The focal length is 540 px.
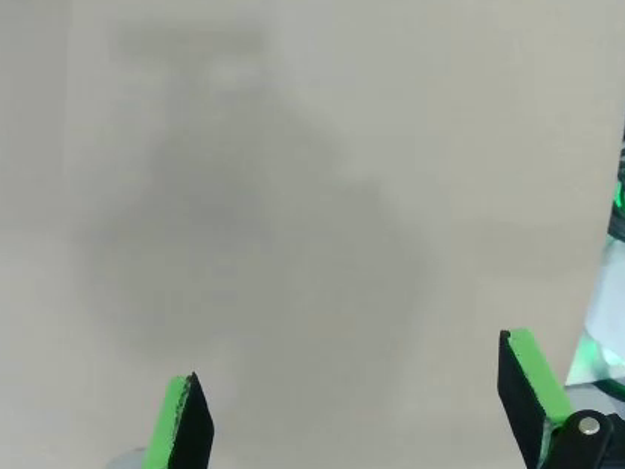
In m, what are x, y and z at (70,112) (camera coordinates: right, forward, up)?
(-0.135, 0.277, 0.069)

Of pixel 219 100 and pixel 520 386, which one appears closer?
pixel 520 386

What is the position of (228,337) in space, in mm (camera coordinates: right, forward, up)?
(-53, 338, -66)

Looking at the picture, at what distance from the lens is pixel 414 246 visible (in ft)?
1.114

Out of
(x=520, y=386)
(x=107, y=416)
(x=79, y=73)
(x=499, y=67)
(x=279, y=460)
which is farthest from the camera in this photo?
(x=279, y=460)

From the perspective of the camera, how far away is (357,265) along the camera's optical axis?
1.105ft

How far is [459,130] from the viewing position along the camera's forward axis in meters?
0.320

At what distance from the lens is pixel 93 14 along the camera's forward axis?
262 millimetres

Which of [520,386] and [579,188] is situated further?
[579,188]

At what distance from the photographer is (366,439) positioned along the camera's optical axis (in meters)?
0.385

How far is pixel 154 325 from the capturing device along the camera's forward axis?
327mm

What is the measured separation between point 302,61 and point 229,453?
273 millimetres

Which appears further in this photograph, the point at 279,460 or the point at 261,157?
the point at 279,460

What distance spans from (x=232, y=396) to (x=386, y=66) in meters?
0.234

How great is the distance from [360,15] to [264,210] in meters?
0.126

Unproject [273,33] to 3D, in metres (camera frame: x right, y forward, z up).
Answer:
(-0.020, 0.283, 0.111)

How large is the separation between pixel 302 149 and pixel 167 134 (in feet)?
0.255

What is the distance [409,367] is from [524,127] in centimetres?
18.0

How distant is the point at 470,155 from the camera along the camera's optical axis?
326 millimetres

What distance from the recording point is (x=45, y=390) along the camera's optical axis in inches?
13.01

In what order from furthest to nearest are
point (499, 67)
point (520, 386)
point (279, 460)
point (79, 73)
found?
point (279, 460)
point (499, 67)
point (79, 73)
point (520, 386)

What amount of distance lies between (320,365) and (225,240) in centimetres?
10.9

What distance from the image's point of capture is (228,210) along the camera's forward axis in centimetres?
31.2
